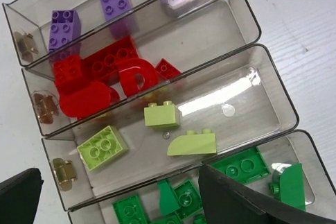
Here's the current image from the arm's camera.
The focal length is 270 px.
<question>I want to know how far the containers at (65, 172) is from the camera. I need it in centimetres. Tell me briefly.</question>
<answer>About 30 cm.</answer>
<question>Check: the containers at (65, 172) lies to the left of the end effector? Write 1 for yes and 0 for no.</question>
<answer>1</answer>
